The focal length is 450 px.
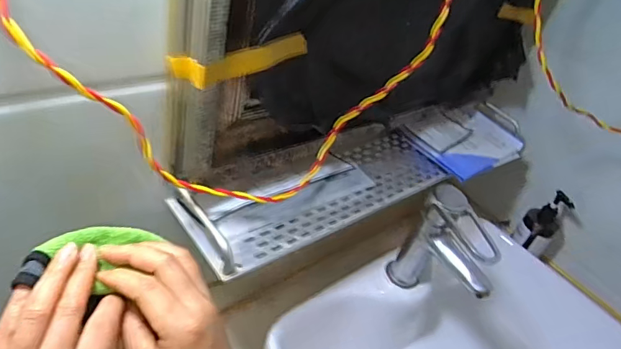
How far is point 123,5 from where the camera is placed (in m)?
0.339

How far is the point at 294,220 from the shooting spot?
0.507 m

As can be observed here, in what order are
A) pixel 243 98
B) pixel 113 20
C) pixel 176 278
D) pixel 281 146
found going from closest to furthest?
pixel 176 278 → pixel 113 20 → pixel 243 98 → pixel 281 146

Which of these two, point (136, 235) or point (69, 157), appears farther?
point (69, 157)

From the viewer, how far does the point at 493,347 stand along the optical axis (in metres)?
0.755

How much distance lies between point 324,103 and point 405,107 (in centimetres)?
14.9

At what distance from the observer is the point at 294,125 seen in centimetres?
48.9

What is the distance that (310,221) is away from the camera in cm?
51.3

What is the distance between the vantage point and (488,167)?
2.270 feet

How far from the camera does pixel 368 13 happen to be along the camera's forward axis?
0.464 meters

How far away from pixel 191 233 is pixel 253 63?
0.597 ft

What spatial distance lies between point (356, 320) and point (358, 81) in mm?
321

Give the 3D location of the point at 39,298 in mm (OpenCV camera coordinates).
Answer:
(-166, 76, 276)

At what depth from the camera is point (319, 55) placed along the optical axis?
46.4 centimetres

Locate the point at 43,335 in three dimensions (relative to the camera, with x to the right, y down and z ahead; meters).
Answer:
(-0.159, 0.096, 0.269)

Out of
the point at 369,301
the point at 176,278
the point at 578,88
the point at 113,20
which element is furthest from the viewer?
the point at 578,88

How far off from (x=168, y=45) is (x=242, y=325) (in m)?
0.463

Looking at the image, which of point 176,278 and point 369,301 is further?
point 369,301

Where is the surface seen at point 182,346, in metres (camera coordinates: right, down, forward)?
(-0.082, 0.110, 0.289)

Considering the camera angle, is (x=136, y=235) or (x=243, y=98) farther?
(x=243, y=98)

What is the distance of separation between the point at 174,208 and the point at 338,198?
0.194 m

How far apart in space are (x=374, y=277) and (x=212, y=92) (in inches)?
14.55

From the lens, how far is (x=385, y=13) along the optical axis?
0.471 meters
